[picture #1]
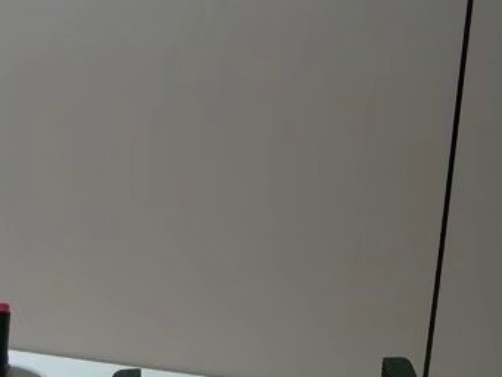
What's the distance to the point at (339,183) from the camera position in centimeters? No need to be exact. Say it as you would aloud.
Forty-eight centimetres.
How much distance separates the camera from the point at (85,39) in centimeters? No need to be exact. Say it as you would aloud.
Forty-nine centimetres.
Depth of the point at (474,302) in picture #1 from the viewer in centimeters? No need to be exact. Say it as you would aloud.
Forty-seven centimetres.
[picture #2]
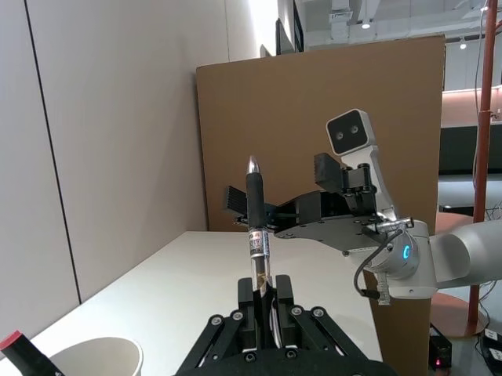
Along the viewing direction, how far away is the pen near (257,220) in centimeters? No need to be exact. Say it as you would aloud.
Twenty centimetres.
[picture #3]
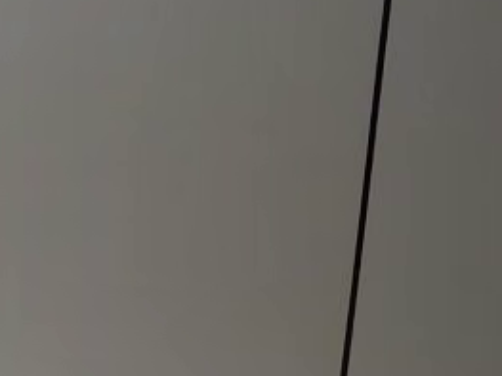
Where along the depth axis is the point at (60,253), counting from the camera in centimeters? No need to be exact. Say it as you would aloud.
Forty-eight centimetres.
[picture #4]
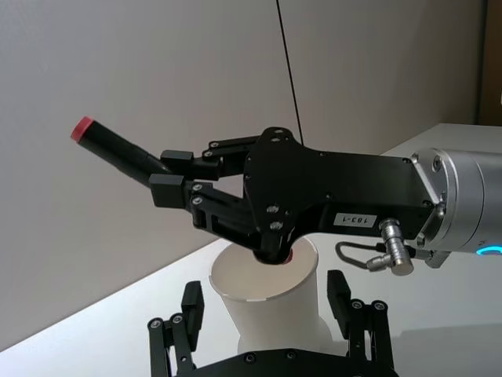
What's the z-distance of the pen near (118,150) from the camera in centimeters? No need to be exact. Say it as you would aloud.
Seventeen centimetres.
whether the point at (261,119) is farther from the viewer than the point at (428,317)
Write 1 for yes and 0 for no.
1
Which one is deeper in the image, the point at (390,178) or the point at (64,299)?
The point at (64,299).
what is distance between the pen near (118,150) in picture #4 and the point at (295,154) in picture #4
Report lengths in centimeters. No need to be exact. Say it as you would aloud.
Ten centimetres.
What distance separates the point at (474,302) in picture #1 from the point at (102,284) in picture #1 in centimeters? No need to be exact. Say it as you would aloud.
Thirty-three centimetres.
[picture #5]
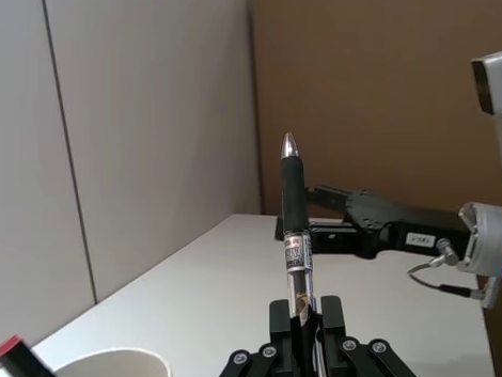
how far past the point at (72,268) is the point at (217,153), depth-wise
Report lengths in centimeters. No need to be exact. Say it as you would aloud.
Thirty-five centimetres.
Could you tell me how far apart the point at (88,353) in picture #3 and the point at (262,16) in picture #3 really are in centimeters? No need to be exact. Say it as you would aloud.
Twenty-five centimetres.
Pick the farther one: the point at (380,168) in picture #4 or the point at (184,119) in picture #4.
The point at (184,119) in picture #4.
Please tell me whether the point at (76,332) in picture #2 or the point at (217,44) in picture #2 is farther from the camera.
The point at (217,44) in picture #2.
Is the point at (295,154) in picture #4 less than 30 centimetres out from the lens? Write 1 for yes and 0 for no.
1
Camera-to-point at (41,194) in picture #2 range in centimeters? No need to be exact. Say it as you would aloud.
Forty-nine centimetres.
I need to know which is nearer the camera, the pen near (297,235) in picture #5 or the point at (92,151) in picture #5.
The pen near (297,235) in picture #5.
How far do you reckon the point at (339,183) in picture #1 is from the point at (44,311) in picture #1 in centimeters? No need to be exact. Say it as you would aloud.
Thirty centimetres.
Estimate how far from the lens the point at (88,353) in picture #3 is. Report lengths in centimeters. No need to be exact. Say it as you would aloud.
Fifty centimetres.
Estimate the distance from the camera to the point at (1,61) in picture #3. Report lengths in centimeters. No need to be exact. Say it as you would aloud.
Forty-six centimetres.
